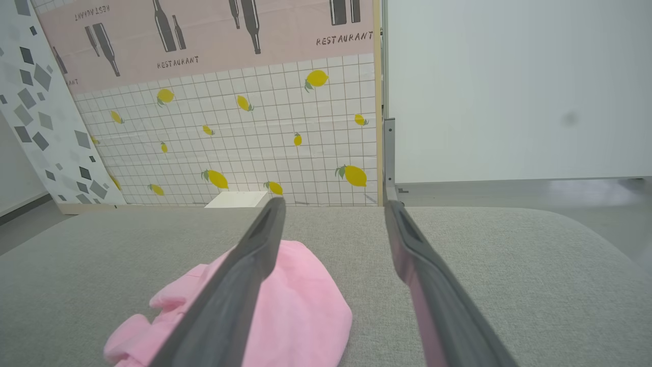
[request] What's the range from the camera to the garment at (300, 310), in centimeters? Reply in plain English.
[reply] The distance from the camera to the garment at (300, 310) is 22.8 cm.
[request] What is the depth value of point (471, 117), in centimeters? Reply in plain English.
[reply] Measured from the camera, point (471, 117) is 90.9 cm away.
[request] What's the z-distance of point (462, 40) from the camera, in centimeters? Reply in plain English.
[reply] The camera is separated from point (462, 40) by 80.9 cm.
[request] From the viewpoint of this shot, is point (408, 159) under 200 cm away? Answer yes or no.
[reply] Yes.
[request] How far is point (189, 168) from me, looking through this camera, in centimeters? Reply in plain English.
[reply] The z-distance from the camera to point (189, 168) is 106.1 cm.
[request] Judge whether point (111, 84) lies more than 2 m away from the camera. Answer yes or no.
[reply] No.
